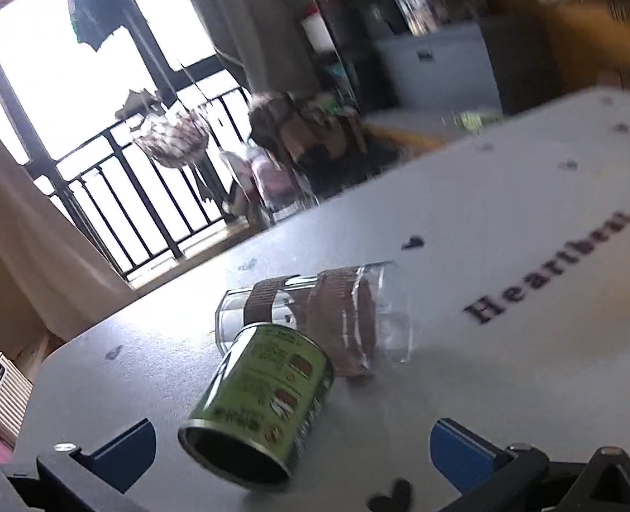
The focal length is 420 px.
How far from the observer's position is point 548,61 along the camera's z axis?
1.305m

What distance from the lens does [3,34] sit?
66.83 inches

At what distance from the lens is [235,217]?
8.109 ft

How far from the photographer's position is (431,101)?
5.349 ft

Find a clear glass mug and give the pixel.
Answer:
(322, 314)

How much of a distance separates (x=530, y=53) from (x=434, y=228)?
51.05 inches

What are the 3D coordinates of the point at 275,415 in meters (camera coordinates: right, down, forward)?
(-0.021, 0.087, 0.215)

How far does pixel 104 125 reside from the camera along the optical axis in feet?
6.984

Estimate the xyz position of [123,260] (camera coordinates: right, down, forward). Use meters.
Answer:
(-1.171, -0.002, 2.383)

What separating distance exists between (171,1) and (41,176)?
1.268 metres

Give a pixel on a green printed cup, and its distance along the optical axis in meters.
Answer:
(263, 397), 0.221 meters

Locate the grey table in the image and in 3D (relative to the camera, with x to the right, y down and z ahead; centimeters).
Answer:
(517,364), at (13.7, 6.8, 25.1)

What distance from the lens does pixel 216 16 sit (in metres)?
2.003

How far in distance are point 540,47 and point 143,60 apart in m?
1.999

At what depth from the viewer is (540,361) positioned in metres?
0.245

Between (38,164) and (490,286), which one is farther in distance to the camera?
(38,164)

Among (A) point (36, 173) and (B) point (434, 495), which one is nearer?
(B) point (434, 495)

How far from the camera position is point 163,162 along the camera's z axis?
1.743 m

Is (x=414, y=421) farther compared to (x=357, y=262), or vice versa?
(x=357, y=262)

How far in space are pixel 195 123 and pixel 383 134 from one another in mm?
787
